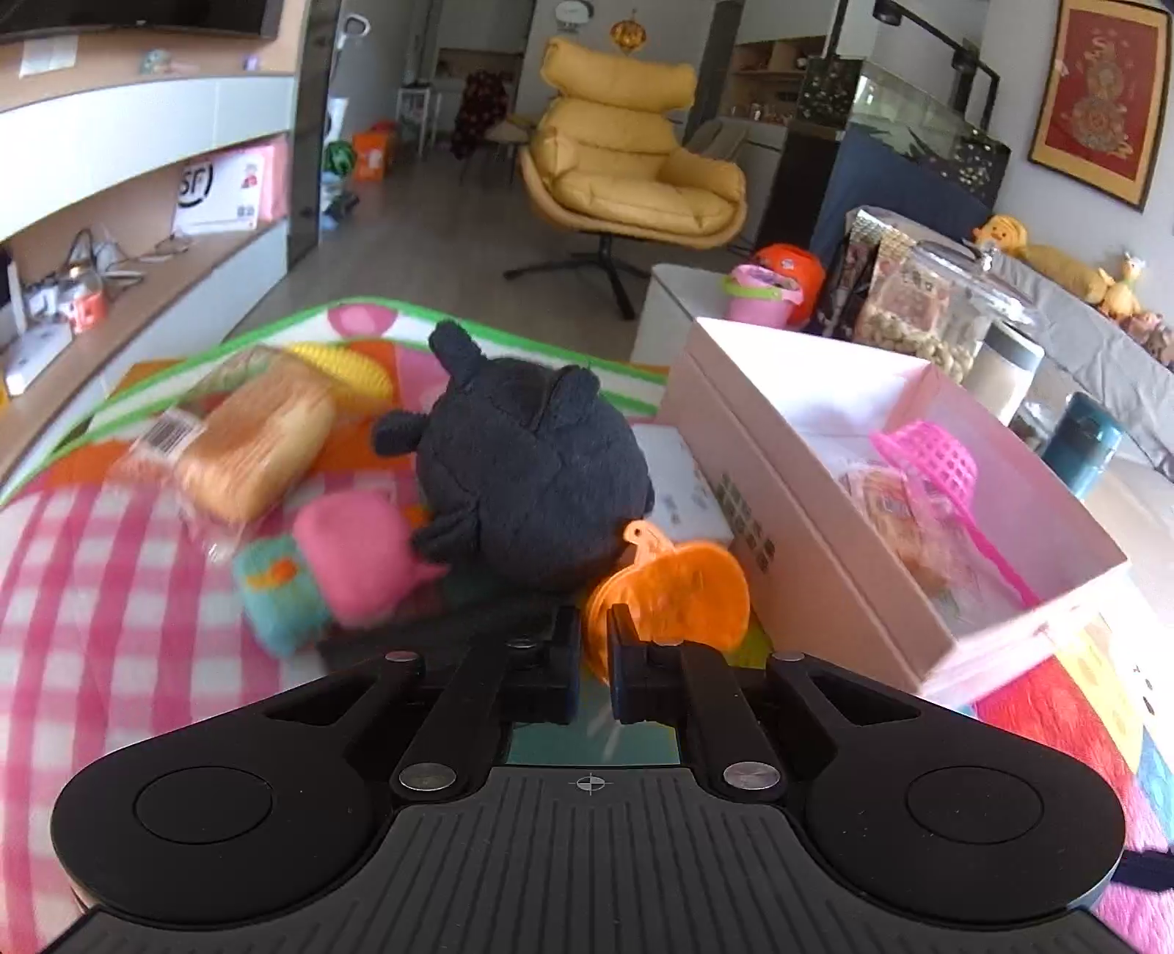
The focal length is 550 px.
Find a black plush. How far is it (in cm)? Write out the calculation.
Position in the image: (527, 470)
Endpoints: (480, 563), (547, 366)
Size in the image = √((547 − 480)² + (563 − 366)²) = 208 px
Physical size ≈ 6.7 cm
Depth = focal length × physical size ÷ size in the image = 550 × 6.7 ÷ 208 = 17.7 cm
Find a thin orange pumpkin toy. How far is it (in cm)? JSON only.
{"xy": [668, 595], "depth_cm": 15.1}
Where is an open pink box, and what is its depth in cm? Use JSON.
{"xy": [740, 447], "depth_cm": 21.6}
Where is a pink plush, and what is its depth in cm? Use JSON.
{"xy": [353, 551], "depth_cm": 15.3}
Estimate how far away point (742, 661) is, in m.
0.19
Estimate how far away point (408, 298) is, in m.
1.68
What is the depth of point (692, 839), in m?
0.05
